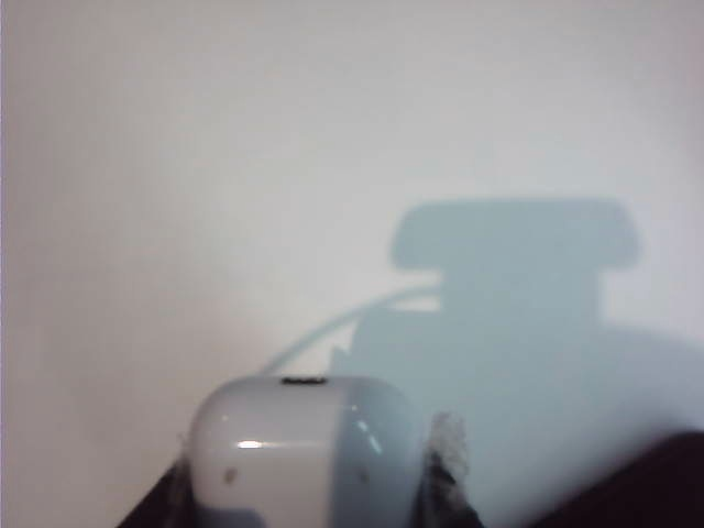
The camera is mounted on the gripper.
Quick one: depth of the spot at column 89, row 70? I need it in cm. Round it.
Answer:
25 cm
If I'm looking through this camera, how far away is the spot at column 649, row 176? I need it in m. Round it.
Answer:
0.18 m
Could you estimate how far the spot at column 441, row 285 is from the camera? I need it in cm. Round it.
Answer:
19 cm
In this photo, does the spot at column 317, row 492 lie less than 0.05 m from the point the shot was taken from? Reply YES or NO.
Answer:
NO
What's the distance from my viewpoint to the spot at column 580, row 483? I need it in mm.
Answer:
161 mm
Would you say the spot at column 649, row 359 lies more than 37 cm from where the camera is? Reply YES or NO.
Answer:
NO
